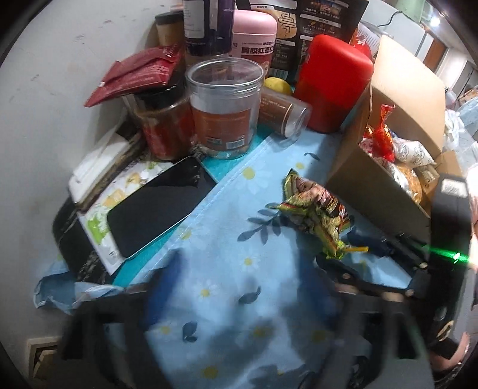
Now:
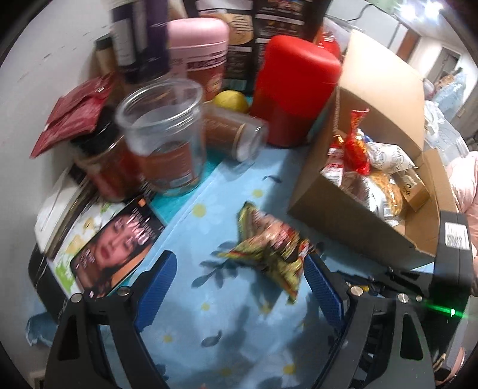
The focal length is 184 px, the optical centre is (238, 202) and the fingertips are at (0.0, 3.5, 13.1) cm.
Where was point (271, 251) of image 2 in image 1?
[317, 207]
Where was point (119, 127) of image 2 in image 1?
[187, 88]
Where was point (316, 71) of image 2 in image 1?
[352, 68]
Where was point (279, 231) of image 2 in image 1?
[323, 190]
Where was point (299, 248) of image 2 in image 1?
[339, 208]
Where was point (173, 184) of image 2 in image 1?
[228, 145]
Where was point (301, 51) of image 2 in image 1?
[340, 49]
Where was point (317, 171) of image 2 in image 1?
[355, 144]
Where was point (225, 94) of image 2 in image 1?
[271, 80]
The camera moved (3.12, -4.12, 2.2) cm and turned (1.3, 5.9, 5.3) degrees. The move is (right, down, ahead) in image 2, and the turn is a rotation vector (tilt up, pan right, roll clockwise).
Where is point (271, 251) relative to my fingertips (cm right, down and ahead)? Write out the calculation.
Match in image 1: (317, 207)
Lens distortion: small
With the camera's turn undone = (317, 207) rotated by (-1.3, -5.9, -5.3) degrees = (296, 205)
Disparity in y = 205 - 251 = -46 px
Pixels from centre = 205 - 202 = 3 px
Depth = (focal length · move down - pixels from centre · move ahead) / disparity = (184 · (-4.12) - 3 · 2.2) / (-46) = (-758.08 - 6.6) / (-46) = -764.68 / (-46) = 16.6 cm
Right of the camera ≈ 3.1 cm
Down from the camera ≈ 4.6 cm
Offset = (right, down, depth) - fingertips = (3.1, 4.6, 16.6) - (0.0, 3.5, 13.1) = (3.1, 1.1, 3.5) cm
Between the fingers? no
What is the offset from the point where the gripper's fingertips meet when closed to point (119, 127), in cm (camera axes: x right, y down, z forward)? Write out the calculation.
Match in image 1: (187, 88)
Lens distortion: too large to triangulate
Depth by eye ≈ 13.8 cm
Right of the camera ≈ -11.4 cm
Down from the camera ≈ -7.1 cm
Offset = (right, down, depth) - fingertips = (-11.4, -7.1, 13.8) - (0.0, 3.5, 13.1) = (-11.4, -10.6, 0.7) cm
Between the fingers? no
